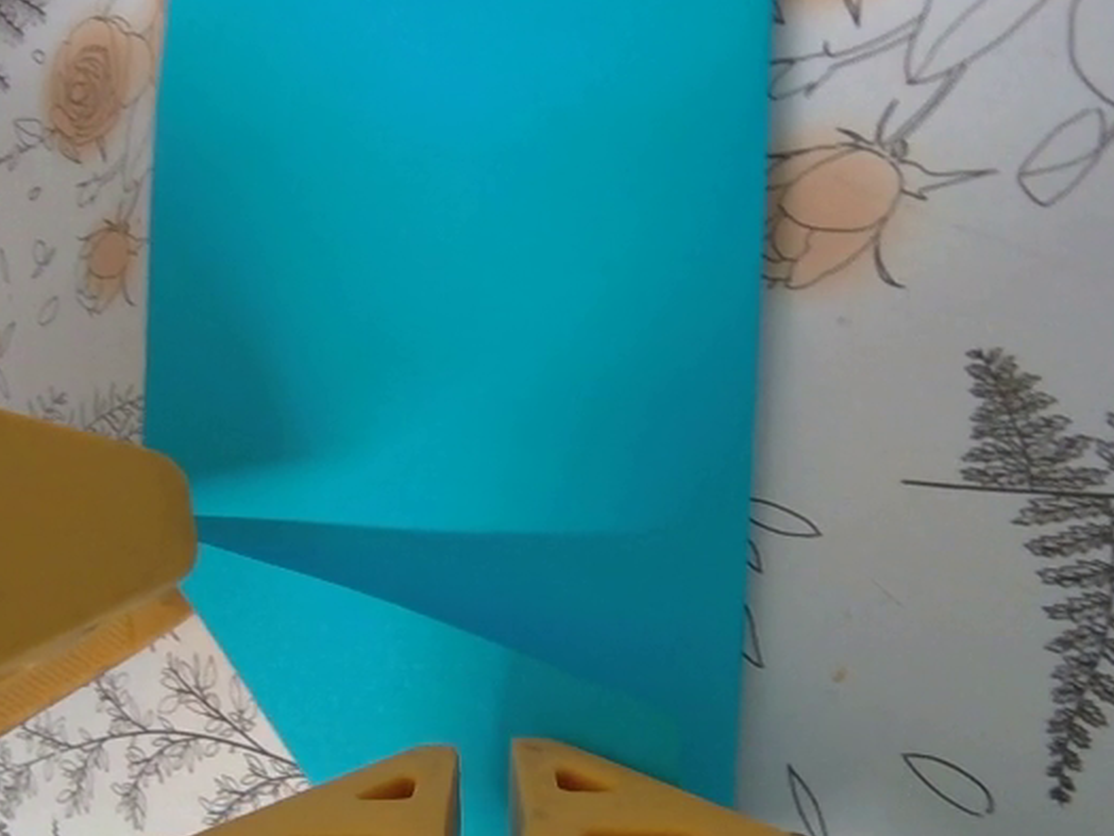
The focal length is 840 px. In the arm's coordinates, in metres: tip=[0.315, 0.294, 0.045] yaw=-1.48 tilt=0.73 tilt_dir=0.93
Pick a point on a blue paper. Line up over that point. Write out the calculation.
Blue paper: at (458, 205)
Going straight down, the gripper lands at: (584, 732)
Error right in the image: about -0.019 m
Error up in the image: about 0.074 m
Image right, in the arm's axes = (cos(yaw), sin(yaw)) = (cos(-1.48), sin(-1.48)) = (0.091, -0.996)
Image up, in the arm's axes = (-sin(yaw), cos(yaw)) = (0.996, 0.091)
Move = error right * image right + error up * image up = -0.019 * (0.091, -0.996) + 0.074 * (0.996, 0.091) = (0.072, 0.026) m
Goal = tip + move = (0.315, 0.294) + (0.072, 0.026) = (0.387, 0.320) m
Distance to move = sqrt(0.072^2 + 0.026^2) = 0.077 m
Lined up already (within 0.02 m)? 0.077 >= 0.02, so no
